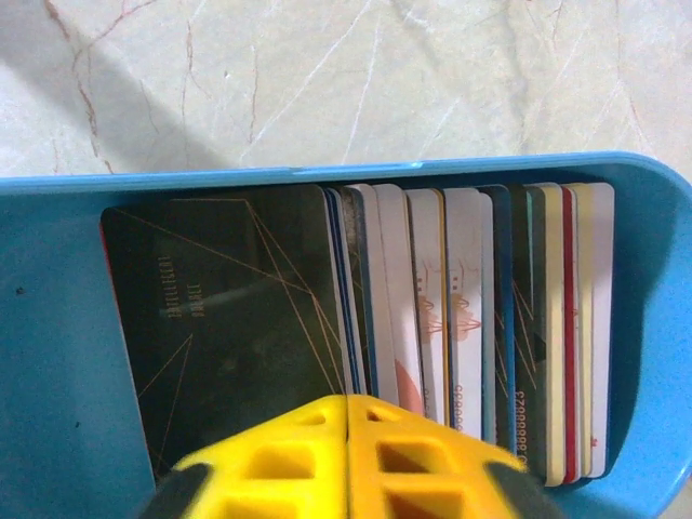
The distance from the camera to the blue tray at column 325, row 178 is 0.08 m.
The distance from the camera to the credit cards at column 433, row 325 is 0.10 m.
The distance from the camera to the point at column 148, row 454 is 0.11 m.
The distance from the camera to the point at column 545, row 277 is 0.11 m.
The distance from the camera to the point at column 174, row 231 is 0.10 m.
